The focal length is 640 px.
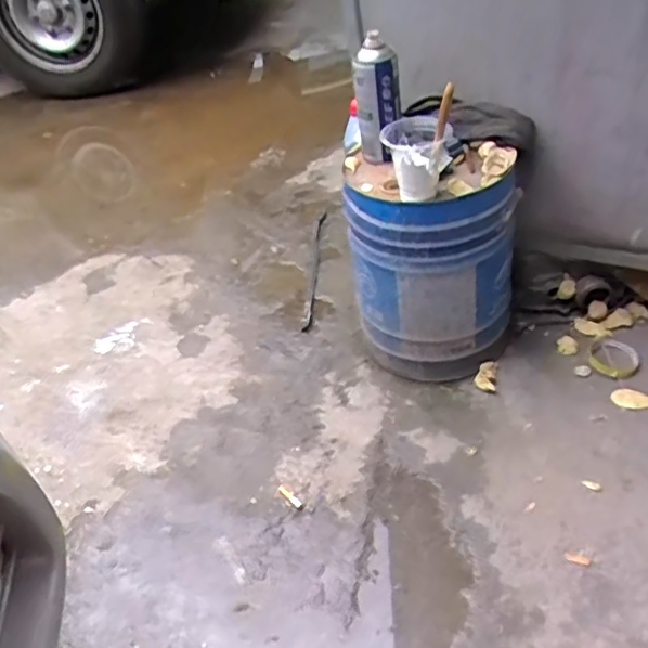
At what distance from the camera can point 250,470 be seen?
1010mm

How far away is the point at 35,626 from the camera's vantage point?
1.213ft

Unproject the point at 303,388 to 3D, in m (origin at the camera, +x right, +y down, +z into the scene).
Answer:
(-0.034, 0.111, 1.093)

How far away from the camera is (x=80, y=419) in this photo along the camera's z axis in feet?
3.692

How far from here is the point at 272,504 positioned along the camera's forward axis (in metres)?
0.945

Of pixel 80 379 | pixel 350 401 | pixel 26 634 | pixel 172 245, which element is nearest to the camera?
pixel 26 634

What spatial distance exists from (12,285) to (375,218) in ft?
3.244

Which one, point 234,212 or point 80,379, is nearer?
point 80,379

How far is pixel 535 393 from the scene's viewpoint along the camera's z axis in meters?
1.067

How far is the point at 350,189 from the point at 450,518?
502mm

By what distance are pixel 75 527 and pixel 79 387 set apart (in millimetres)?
321

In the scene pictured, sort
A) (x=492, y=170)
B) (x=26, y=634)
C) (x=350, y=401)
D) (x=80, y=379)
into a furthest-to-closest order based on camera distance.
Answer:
(x=80, y=379)
(x=350, y=401)
(x=492, y=170)
(x=26, y=634)

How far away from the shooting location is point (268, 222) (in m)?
1.594

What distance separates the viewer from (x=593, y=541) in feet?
2.734

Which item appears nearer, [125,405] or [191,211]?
[125,405]

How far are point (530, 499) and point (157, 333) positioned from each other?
0.795 meters

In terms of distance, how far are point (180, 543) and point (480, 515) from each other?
429mm

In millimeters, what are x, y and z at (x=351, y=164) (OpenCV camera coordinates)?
(43, -251, 1000)

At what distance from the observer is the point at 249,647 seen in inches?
30.82

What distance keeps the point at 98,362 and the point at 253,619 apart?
0.619 metres

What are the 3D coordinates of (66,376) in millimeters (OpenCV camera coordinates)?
(-498, 102, 1234)

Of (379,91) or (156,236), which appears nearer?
(379,91)

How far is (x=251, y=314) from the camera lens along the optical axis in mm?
1369
